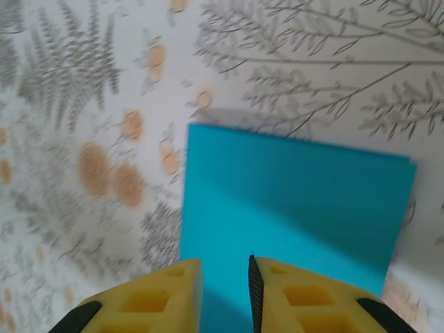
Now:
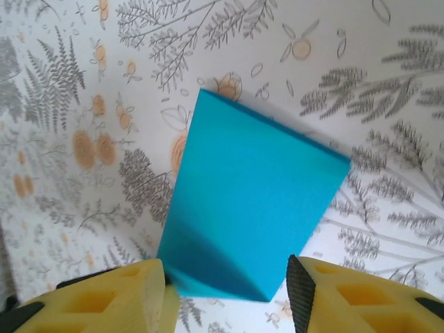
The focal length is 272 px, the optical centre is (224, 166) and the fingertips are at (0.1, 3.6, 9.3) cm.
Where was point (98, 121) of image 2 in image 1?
[127, 146]
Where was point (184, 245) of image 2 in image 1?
out of view
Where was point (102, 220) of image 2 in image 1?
[99, 263]
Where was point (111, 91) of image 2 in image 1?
[159, 115]
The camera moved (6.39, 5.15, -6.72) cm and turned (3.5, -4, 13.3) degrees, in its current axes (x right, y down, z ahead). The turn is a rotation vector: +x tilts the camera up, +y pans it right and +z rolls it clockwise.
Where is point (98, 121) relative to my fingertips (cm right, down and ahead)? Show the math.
In image 1: (127, 146)
Lens distortion: small
Without the rotation = (127, 146) rotated by (-3.5, 4, -13.3) degrees = (148, 183)
Parallax in y = 183 − 121 = 62 px
Pixels from centre = 183 − 166 = 17 px
Depth = (focal length × move down − pixels from centre × move ahead) ÷ parallax = (272 × 5.15 − 17 × (-6.72)) ÷ 62 = (1400.8 − (-114.24)) ÷ 62 = 1515.04 ÷ 62 = 24.4 cm
Right of the camera = (x − centre x) × depth ÷ focal length = (98 − 224) × 24.4 ÷ 272 = -11.3 cm
Down from the camera = (y − centre y) × depth ÷ focal length = (121 − 166) × 24.4 ÷ 272 = -4.0 cm
From the fingertips = (right, down, depth) − fingertips = (-11.3, -4.0, 24.4) − (0.1, 3.6, 9.3) = (-11.4, -7.6, 15.1) cm
Would the fingertips close on that exact spot? no
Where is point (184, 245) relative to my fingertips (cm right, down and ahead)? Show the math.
In image 1: out of view, so can't triangulate
Estimated depth ≈ 20.2 cm
Right of the camera = (x − centre x) × depth ÷ focal length = (184 − 224) × 20.2 ÷ 272 = -3.0 cm
Down from the camera = (y − centre y) × depth ÷ focal length = (245 − 166) × 20.2 ÷ 272 = 5.9 cm
From the fingertips = (right, down, depth) − fingertips = (-3.0, 5.9, 20.2) − (0.1, 3.6, 9.3) = (-3.1, 2.3, 10.9) cm
Would the fingertips close on that exact spot? no
